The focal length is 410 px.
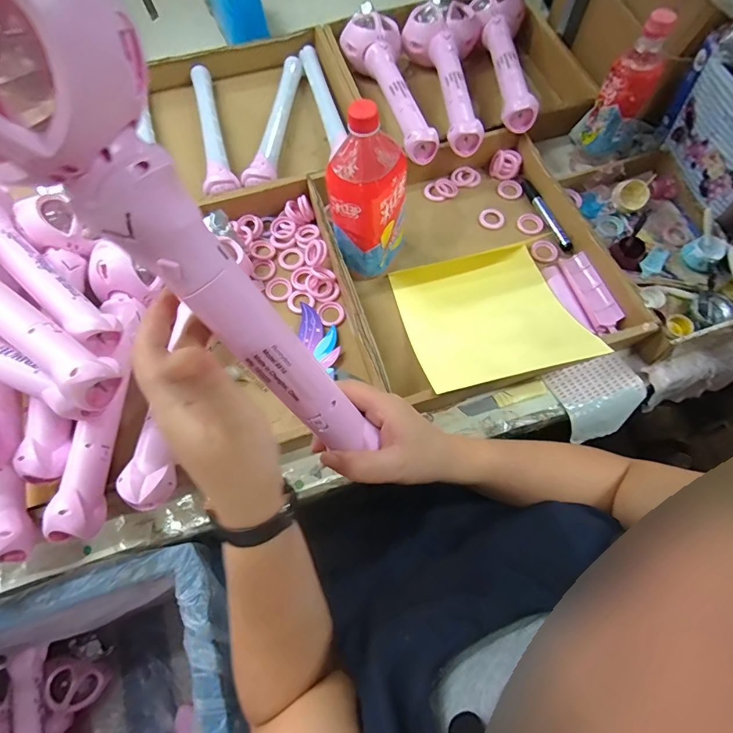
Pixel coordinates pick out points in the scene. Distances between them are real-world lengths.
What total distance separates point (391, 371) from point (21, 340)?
14.86 inches

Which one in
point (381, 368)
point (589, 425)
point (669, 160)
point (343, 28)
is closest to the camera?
point (381, 368)

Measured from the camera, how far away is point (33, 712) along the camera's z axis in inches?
24.16

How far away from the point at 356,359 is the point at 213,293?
0.324m

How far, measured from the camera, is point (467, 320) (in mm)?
518

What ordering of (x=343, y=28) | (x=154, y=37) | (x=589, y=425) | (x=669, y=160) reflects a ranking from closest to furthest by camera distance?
(x=589, y=425), (x=669, y=160), (x=343, y=28), (x=154, y=37)

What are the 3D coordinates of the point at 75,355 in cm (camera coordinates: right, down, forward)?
(-25.9, -1.0, 36.2)

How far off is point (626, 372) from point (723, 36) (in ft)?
1.384

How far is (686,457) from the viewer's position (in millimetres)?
878

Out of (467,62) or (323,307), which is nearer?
(323,307)

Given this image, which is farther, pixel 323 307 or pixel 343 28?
pixel 343 28

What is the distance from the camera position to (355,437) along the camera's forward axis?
12.03 inches

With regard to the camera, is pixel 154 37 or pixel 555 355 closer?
pixel 555 355

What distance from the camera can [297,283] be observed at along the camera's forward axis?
569 mm

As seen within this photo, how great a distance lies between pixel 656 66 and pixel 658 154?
146mm

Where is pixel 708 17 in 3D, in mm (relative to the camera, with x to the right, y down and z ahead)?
(407, -414, 483)

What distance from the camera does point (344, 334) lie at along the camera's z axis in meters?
0.543

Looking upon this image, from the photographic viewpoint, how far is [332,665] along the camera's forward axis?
316 millimetres

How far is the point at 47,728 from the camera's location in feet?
2.039

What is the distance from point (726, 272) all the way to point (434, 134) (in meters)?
0.450

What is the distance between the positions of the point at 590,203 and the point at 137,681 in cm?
108.6

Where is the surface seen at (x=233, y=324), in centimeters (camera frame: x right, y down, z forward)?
(-7.6, -2.4, 23.1)

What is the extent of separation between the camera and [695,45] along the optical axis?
0.523 meters
